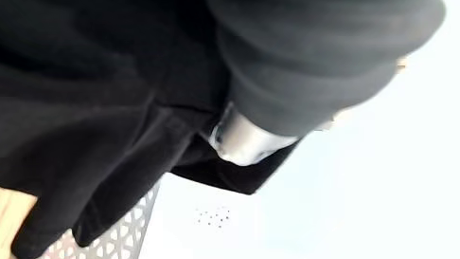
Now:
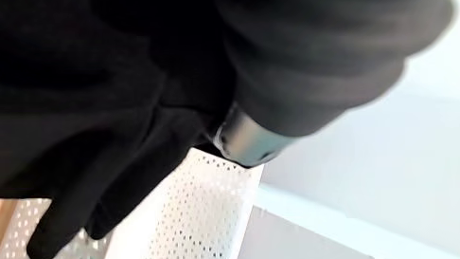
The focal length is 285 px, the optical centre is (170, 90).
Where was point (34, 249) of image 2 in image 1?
on the gripper
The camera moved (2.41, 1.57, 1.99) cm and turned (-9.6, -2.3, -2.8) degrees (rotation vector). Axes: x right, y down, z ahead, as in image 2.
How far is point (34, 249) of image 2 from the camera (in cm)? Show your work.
In image 1: it moves with the camera, so can't triangulate
Depth: about 12.7 cm
